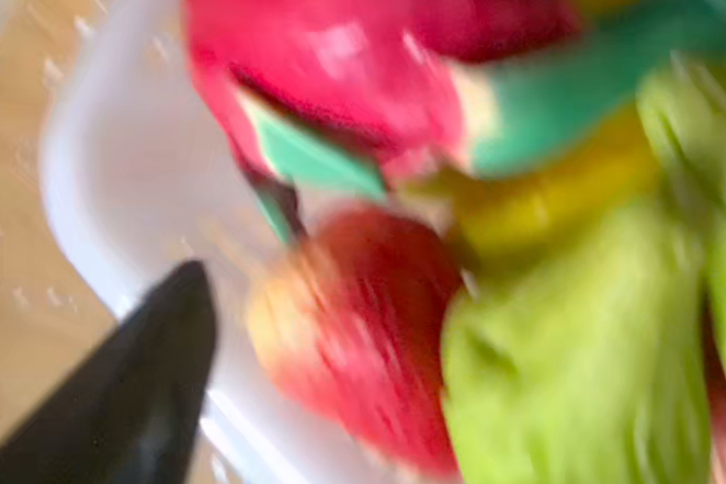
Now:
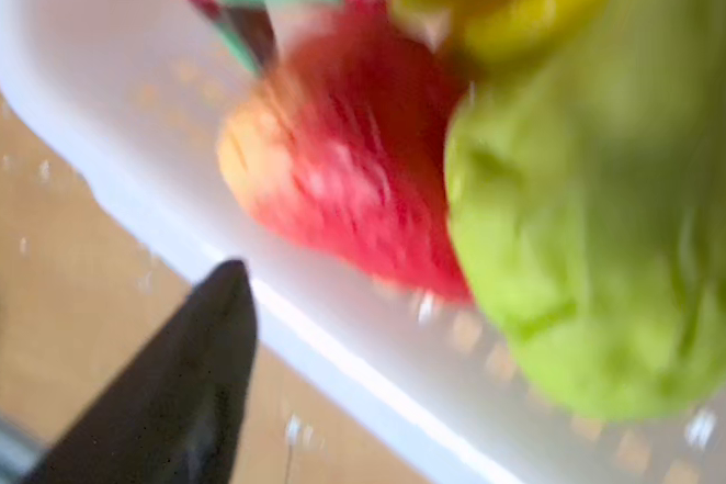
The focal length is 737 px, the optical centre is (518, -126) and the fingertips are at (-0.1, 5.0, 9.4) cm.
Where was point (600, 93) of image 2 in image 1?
[585, 311]
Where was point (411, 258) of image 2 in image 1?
[405, 431]
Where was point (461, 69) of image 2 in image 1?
[458, 257]
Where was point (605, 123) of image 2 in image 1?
[588, 337]
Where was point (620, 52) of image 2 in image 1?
[603, 278]
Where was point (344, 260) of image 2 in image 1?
[346, 428]
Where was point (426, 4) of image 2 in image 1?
[432, 192]
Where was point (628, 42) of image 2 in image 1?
[611, 271]
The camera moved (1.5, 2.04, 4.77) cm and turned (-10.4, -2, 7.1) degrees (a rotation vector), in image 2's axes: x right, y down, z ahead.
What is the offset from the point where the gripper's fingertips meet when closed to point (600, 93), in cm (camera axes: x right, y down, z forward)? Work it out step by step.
Same point in image 1: (585, 311)
Lens distortion: small, but non-square pixels can throw off triangulation
Estimated depth ~ 12.0 cm
Right of the camera ~ 1.3 cm
Down from the camera ~ 3.4 cm
Offset = (right, down, depth) - fingertips = (1.3, 3.4, 12.0) - (-0.1, 5.0, 9.4) = (1.4, -1.6, 2.6) cm
Between the fingers? no
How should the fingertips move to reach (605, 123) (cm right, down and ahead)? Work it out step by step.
Same point in image 1: (588, 337)
Lens distortion: small, but non-square pixels can throw off triangulation
Estimated depth ~ 11.8 cm
Right of the camera ~ 1.4 cm
Down from the camera ~ 3.7 cm
Offset = (right, down, depth) - fingertips = (1.4, 3.7, 11.8) - (-0.1, 5.0, 9.4) = (1.5, -1.3, 2.4) cm
Between the fingers? no
